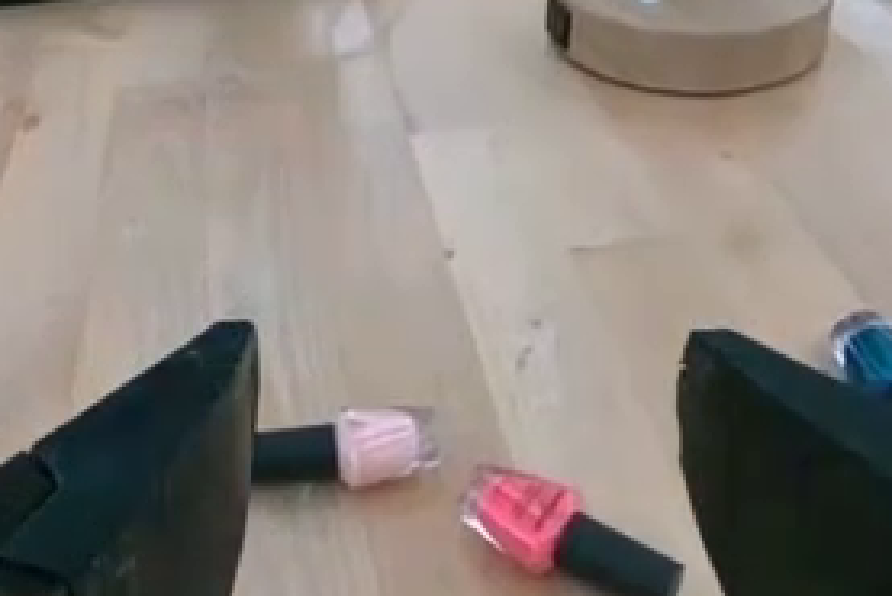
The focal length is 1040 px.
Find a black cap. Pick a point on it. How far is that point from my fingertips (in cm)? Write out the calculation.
Where the fingertips would meet: pixel (462, 362), depth ≈ 10.9 cm
Black cap: pixel (600, 555), depth ≈ 27.4 cm
Ahead = object depth - fingertip depth = 27.4 - 10.9 = 16.5 cm
Right of the fingertips ≈ 5.3 cm
Down from the fingertips ≈ 7.9 cm
Distance = √(ahead² + right² + down²) = √(16.5² + 5.3² + 7.9²) = 19.0 cm
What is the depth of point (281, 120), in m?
0.502
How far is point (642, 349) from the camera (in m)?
0.355
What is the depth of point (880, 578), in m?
0.069
